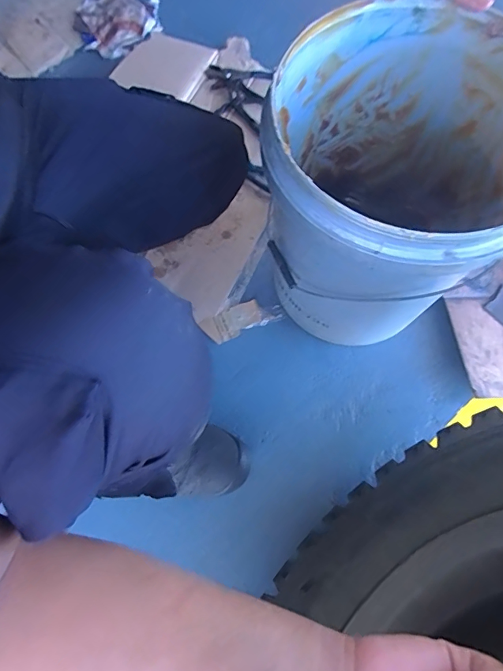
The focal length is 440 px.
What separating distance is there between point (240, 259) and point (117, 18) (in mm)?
666

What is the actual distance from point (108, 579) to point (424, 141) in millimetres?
659

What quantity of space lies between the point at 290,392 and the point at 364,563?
0.290m

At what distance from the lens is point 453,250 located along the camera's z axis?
393 millimetres

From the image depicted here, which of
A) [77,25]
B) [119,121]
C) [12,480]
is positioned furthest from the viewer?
[77,25]

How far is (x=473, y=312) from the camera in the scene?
2.398 ft

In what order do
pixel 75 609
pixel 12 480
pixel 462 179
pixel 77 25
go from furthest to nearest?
pixel 77 25 > pixel 462 179 > pixel 75 609 > pixel 12 480

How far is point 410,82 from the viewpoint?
56.2cm

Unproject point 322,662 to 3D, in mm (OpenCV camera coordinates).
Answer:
(43, 197, 270)

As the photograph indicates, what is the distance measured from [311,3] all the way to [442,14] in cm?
57.9

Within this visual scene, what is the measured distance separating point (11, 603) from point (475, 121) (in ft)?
2.204

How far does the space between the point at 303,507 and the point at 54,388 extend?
0.515m

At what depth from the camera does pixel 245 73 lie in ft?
2.988

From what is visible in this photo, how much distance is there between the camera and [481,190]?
23.27 inches

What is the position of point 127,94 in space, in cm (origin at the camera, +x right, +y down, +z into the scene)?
(-15.8, -30.5, 55.1)

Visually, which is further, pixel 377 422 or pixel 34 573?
pixel 377 422

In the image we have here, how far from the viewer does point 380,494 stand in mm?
543

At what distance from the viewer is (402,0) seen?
470 mm

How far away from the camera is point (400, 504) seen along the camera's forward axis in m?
0.495

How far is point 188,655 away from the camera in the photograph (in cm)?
26.6

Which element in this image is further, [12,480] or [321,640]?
[321,640]

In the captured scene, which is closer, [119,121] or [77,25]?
[119,121]

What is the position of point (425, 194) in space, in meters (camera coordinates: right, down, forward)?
(0.271, -0.220, 0.680)
